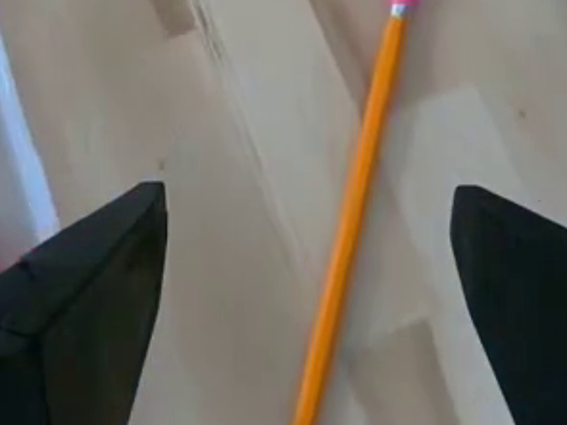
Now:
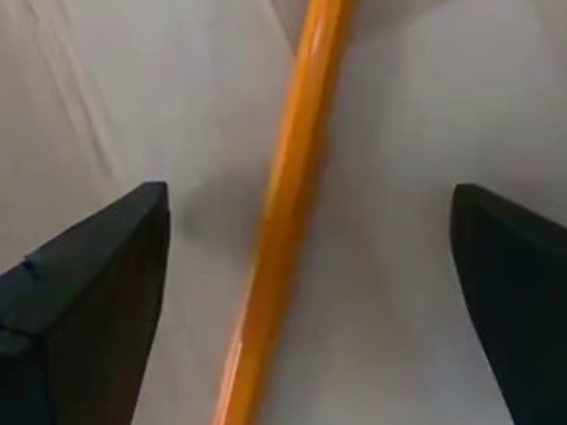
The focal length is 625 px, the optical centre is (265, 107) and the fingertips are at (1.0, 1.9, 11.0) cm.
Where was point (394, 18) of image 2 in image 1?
[413, 100]
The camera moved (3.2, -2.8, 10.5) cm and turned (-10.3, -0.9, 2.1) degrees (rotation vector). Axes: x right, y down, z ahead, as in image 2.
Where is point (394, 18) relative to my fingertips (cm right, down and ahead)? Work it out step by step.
Match in image 1: (413, 100)
Lens distortion: small
Without the rotation = (413, 100) rotated by (10.3, 0.9, -2.1) degrees = (424, -20)
Disparity in y = -20 - 18 = -38 px
Pixels from centre = -20 - 107 = -127 px
Depth = (focal length * move down - pixels from centre * move ahead) / disparity = (625 * (-2.8) - (-127) * 10.5) / (-38) = (-1750 - (-1333.5)) / (-38) = -416.5 / (-38) = 11.0 cm
Right of the camera = (x - centre x) * depth / focal length = (394 - 265) * 11.0 / 625 = 2.3 cm
Down from the camera = (y - centre y) * depth / focal length = (18 - 107) * 11.0 / 625 = -1.6 cm
From the fingertips = (right, down, depth) - fingertips = (2.3, -1.6, 11.0) - (1.0, 1.9, 11.0) = (1.3, -3.5, 0.0) cm
Between the fingers? no
